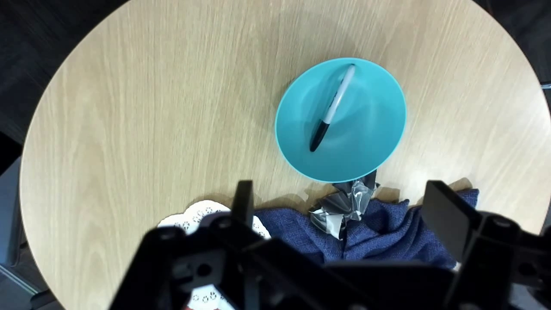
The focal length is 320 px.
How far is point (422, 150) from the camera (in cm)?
49.8
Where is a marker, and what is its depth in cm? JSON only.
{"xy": [324, 125], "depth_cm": 43.1}
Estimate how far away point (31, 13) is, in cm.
103.1
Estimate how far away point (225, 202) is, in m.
0.508
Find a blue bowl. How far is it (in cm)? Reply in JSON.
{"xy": [360, 141], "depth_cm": 46.5}
